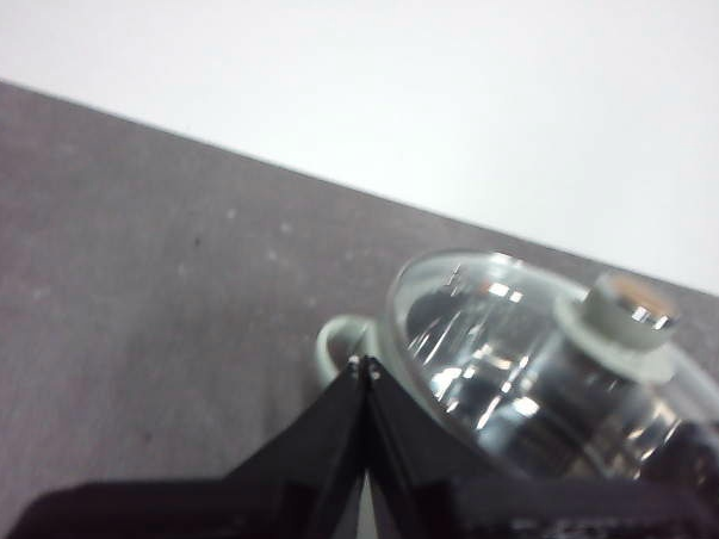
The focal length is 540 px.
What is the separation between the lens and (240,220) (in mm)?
615

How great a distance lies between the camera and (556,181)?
89.1 cm

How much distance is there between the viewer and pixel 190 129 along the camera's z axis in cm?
75.8

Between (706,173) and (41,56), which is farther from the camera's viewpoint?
(706,173)

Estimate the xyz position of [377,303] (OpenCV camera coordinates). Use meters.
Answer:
(0.019, 0.036, 0.572)

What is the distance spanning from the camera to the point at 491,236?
880 mm

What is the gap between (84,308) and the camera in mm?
408

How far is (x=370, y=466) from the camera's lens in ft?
0.374

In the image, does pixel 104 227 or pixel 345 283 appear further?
pixel 345 283

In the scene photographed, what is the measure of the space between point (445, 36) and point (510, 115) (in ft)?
0.522

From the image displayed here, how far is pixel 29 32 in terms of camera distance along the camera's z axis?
26.30 inches

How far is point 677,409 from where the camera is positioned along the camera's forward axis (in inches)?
13.94

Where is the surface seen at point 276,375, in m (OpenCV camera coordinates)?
(-0.065, 0.083, 0.425)

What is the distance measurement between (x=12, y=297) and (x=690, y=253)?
1076mm

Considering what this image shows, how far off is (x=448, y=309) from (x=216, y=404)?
6.82 inches

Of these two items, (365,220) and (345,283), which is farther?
(365,220)

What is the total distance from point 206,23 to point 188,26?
0.023 metres

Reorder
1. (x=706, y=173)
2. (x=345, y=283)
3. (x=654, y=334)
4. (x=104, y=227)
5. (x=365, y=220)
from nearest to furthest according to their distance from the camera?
(x=654, y=334) < (x=104, y=227) < (x=345, y=283) < (x=365, y=220) < (x=706, y=173)

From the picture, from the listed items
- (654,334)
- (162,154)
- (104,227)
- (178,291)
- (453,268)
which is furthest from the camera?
(162,154)

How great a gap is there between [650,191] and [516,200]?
0.238 metres

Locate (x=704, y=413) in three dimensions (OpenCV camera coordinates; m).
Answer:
(0.221, 0.092, 0.347)

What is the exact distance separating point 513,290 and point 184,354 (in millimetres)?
247

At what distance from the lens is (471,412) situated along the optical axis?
1.306 ft
